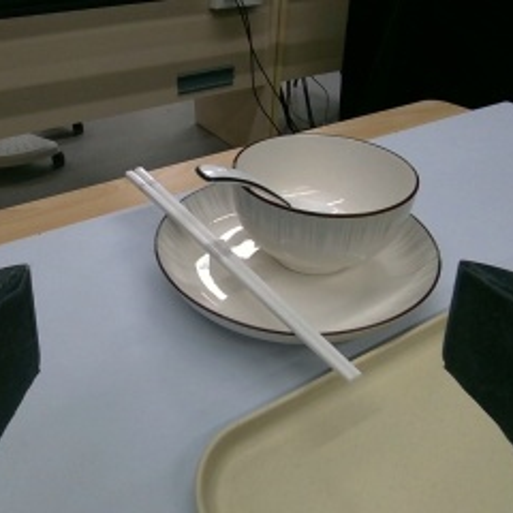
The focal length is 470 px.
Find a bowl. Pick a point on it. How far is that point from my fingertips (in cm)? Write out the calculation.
Where the fingertips would meet: pixel (232, 287), depth ≈ 11.4 cm
Bowl: pixel (347, 184), depth ≈ 32.6 cm
Forward = object depth − fingertip depth = 32.6 − 11.4 = 21.2 cm
Right of the fingertips ≈ 9.9 cm
Down from the fingertips ≈ -5.8 cm
Straight-line distance = √(forward² + right² + down²) = √(21.2² + 9.9² + (-5.8)²) = 24.1 cm
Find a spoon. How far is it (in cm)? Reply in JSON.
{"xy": [216, 174], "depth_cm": 25.7}
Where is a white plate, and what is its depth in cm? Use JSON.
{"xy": [351, 300], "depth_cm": 28.8}
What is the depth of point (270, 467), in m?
0.21
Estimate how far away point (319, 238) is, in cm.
25.6
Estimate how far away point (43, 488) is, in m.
0.21
